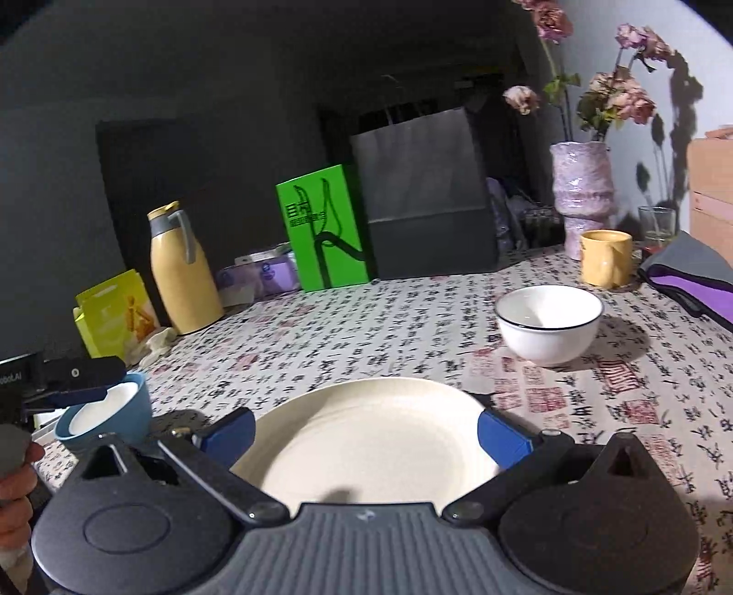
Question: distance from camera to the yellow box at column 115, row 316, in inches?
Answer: 25.0in

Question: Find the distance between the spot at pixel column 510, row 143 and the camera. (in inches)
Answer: 106.0in

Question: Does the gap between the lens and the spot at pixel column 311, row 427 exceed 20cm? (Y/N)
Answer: Y

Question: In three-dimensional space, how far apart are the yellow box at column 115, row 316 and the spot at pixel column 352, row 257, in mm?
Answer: 583mm

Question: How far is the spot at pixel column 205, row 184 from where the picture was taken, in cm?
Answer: 297.4cm

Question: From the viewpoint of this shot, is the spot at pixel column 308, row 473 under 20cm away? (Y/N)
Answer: N

